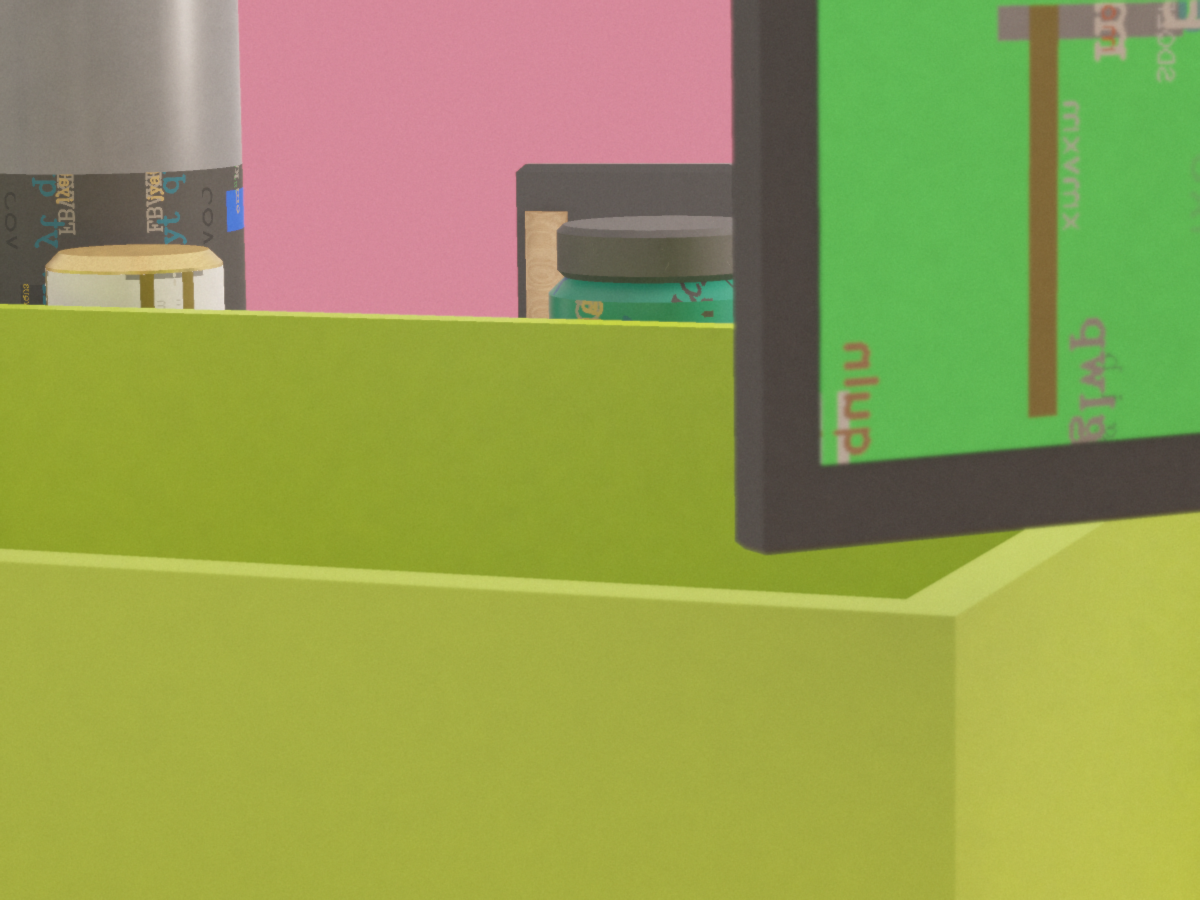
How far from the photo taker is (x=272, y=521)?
1027 millimetres

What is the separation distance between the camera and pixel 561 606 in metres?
0.569

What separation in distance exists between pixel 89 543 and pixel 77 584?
45.3 cm

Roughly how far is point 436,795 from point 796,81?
15.7 cm

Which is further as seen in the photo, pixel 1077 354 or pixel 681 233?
pixel 681 233

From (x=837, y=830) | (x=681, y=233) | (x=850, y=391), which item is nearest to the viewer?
(x=850, y=391)

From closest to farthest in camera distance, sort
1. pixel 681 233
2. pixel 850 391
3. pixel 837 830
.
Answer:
1. pixel 850 391
2. pixel 837 830
3. pixel 681 233

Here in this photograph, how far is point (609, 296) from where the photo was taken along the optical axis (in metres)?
1.013

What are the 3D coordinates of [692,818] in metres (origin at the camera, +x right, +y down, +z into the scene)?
(0.015, 0.058, 0.566)

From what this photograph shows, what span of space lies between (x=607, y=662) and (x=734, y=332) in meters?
0.096

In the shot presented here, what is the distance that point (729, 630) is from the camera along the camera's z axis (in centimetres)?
55.9

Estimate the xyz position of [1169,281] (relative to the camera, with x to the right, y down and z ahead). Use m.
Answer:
(0.081, -0.024, 0.509)

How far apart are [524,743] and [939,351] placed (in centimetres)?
11.8

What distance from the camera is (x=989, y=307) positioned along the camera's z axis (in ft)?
1.626

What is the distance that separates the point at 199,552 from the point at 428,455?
80 mm

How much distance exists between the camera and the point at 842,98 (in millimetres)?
481

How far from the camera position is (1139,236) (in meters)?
0.505

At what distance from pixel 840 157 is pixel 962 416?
0.135 feet

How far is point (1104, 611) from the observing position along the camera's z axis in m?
0.634

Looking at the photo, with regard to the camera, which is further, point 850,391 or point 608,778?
point 608,778

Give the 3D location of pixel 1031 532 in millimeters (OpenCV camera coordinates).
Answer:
(75, 14, 622)

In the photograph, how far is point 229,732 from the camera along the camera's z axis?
1.951ft
